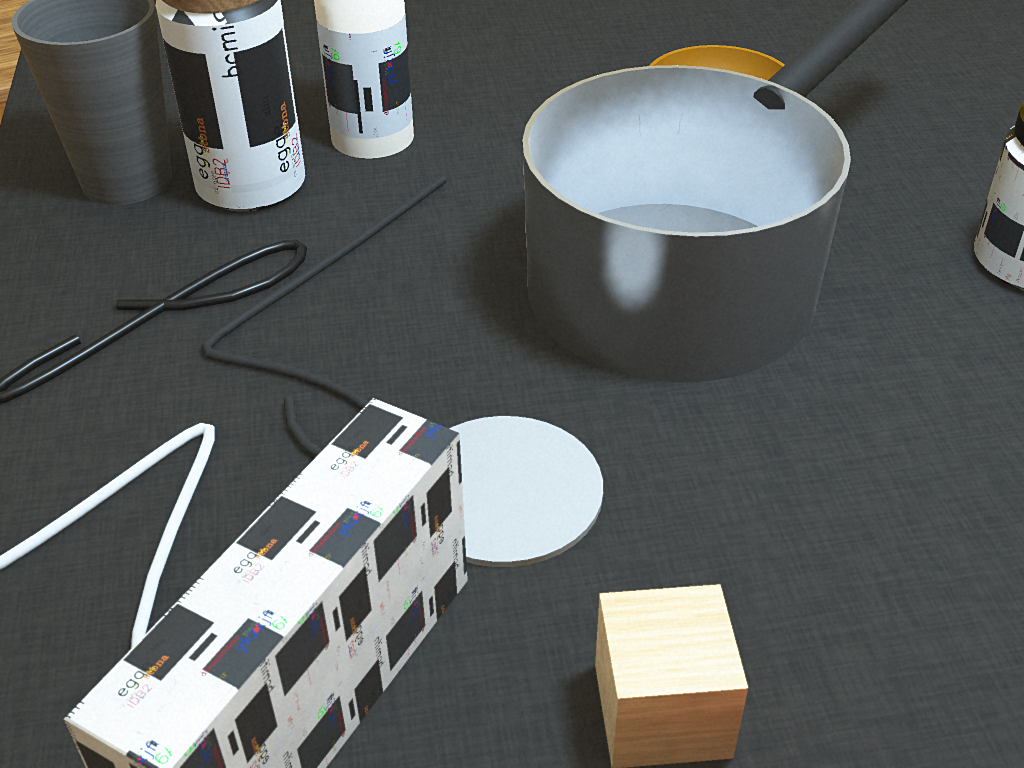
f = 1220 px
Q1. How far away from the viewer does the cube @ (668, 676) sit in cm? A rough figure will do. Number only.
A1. 45

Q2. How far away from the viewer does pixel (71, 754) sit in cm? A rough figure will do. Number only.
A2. 48

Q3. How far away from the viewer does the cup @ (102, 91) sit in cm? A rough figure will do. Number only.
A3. 71

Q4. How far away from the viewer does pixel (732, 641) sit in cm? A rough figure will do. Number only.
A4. 46

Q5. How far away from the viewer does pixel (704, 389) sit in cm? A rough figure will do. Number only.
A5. 63

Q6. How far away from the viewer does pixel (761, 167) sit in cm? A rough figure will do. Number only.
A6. 71

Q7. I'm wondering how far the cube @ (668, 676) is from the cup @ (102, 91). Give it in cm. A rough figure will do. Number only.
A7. 48

